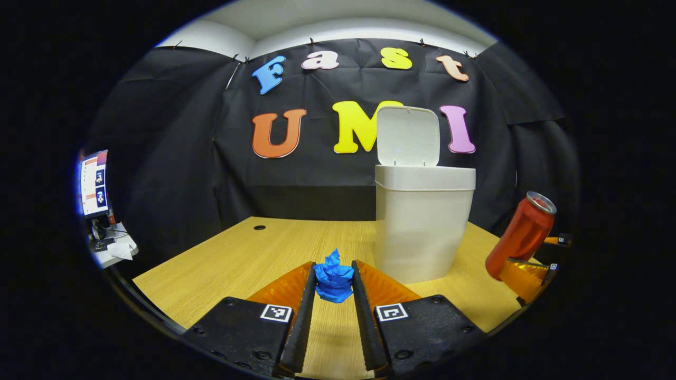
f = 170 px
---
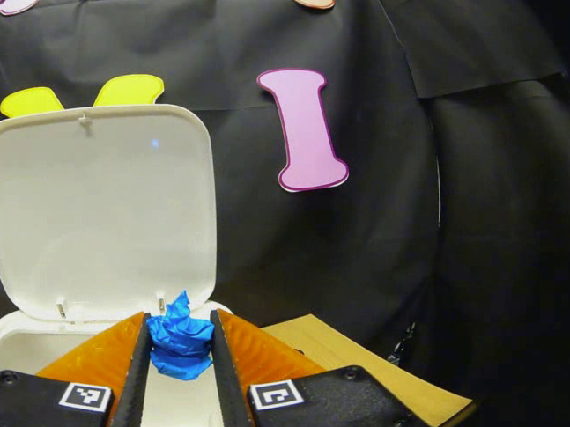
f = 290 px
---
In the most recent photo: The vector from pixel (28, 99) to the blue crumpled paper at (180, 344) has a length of 22.0 inches.
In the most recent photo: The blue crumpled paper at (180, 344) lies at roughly 4.3 inches from the camera.
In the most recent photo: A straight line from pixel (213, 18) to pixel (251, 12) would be 3.9 inches long.
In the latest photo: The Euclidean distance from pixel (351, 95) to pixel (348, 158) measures 6.8 inches.
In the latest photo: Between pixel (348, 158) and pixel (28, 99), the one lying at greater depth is pixel (348, 158).
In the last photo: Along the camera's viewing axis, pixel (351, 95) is 24.0 inches out.
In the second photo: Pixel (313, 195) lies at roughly 23.1 inches from the camera.
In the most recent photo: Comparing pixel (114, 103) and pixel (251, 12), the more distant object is pixel (251, 12).
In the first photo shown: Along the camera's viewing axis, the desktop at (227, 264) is 13.4 inches out.
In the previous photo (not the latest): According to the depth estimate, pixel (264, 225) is 25.7 inches from the camera.
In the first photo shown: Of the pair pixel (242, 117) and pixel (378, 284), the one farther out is pixel (242, 117).
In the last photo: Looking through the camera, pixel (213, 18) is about 18.9 inches away.
